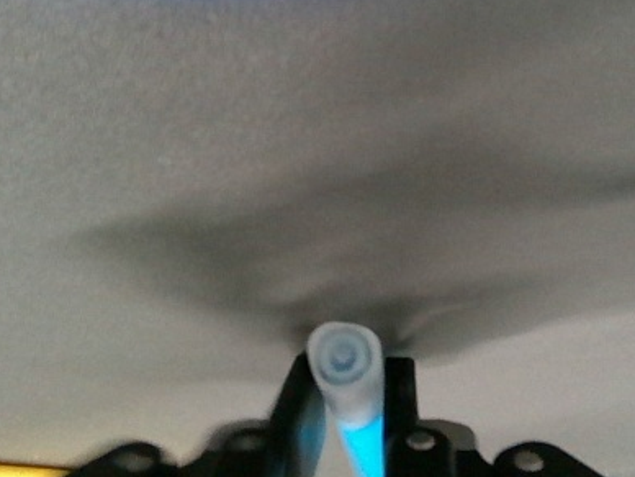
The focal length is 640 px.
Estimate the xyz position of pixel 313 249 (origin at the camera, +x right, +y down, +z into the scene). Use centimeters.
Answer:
(0.0, 0.2, 11.1)

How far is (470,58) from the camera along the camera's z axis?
7.2 centimetres

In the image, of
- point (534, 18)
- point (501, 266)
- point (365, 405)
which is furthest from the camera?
point (365, 405)

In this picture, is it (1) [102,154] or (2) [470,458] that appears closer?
(1) [102,154]

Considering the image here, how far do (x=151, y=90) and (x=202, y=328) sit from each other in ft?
0.240

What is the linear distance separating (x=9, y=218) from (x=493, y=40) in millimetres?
75

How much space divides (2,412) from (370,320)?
10.8 centimetres

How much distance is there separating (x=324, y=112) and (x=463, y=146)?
2.1 centimetres

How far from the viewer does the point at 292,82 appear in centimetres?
7.5

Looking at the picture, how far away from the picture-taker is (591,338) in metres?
0.155

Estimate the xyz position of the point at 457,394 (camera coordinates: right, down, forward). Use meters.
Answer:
(0.042, 0.046, 0.190)

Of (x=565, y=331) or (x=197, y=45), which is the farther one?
(x=565, y=331)

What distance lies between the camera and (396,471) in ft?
0.370

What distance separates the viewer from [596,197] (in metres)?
0.099

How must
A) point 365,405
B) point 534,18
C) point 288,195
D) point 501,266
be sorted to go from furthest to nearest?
point 365,405, point 501,266, point 288,195, point 534,18

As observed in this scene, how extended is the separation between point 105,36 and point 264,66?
0.68 inches

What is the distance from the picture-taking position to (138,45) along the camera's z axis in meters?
0.070

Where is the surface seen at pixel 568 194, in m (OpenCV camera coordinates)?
(0.040, -0.007, 0.098)

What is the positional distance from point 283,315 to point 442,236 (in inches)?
1.65

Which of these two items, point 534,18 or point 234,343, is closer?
point 534,18

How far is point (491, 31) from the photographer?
6.9cm

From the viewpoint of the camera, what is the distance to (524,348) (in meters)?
0.159

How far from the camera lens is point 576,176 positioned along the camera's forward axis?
94 millimetres
